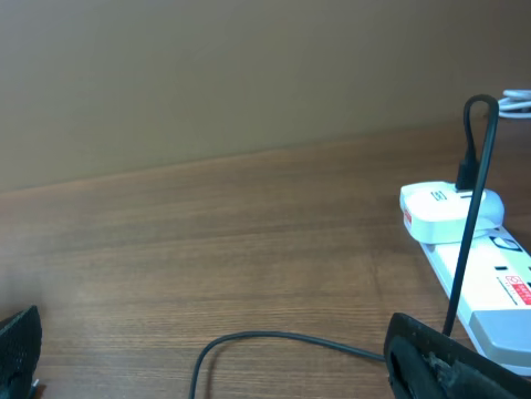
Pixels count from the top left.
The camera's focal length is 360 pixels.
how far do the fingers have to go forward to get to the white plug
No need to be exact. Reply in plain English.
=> Estimated 0.20 meters.
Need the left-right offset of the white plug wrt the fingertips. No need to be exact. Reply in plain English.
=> Close to 0.18 meters to the right.
